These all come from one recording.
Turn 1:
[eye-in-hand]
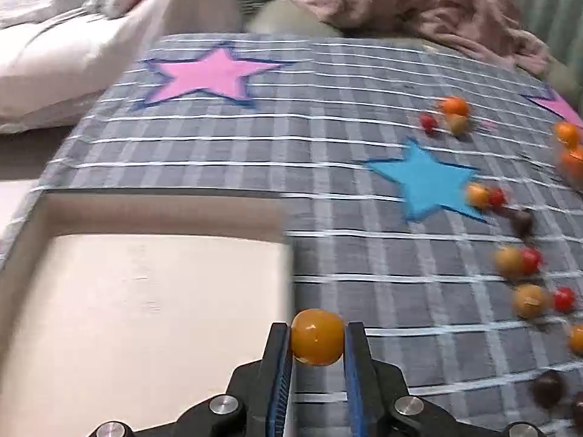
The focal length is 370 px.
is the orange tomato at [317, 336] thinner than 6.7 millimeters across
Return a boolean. False
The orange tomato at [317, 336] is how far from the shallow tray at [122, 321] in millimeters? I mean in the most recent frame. I get 166 millimeters.
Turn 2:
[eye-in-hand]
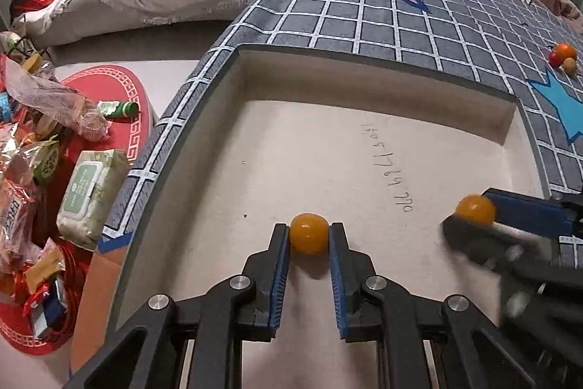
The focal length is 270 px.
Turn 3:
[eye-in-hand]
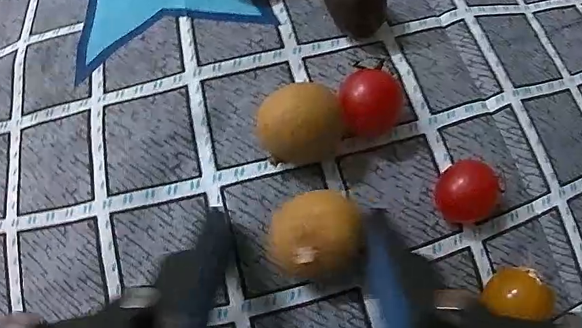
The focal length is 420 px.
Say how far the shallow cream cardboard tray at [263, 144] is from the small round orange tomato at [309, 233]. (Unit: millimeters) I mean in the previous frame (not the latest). Around 71 millimeters, point to point.
